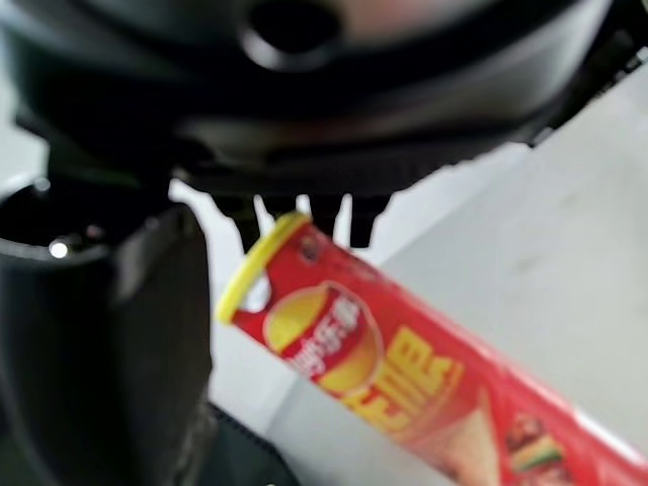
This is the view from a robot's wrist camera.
depth from camera for the surface at <437, 120>
Answer:
5.1 cm
is the surface at <572, 209> closer than 17 cm to the camera
Reply YES or NO.
Answer:
NO
Please report the distance between the lens and the surface at <369, 177>.
Answer:
6.5 cm
The surface at <572, 209> and the surface at <369, 177>: distance?
Answer:
32.4 cm
Given the surface at <183, 463> and the surface at <233, 316>, return the one closer to the camera.
Answer:
the surface at <183, 463>
The surface at <113, 39> — depth?
Answer:
4.2 cm
What's the depth of the surface at <554, 385> in this frame?
Answer:
20.2 cm
